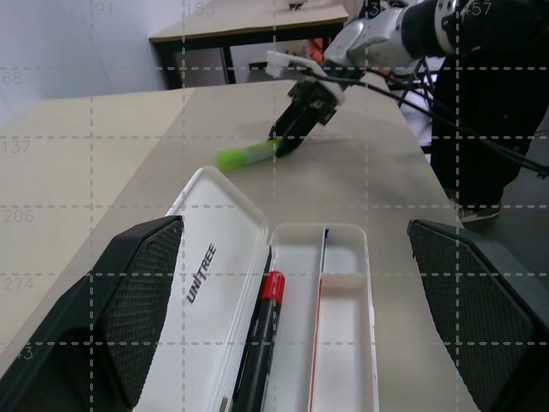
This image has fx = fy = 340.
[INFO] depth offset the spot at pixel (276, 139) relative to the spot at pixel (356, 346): 23.0 centimeters.
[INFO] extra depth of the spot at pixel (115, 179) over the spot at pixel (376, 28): 10.2 centimeters.
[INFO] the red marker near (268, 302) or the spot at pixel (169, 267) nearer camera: The spot at pixel (169, 267).
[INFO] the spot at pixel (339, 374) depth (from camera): 21.7 centimeters.
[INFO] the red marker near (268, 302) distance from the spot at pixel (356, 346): 6.9 centimeters.
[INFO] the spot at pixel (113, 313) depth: 6.0 centimeters.
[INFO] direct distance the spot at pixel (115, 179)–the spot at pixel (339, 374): 40.4 centimeters.
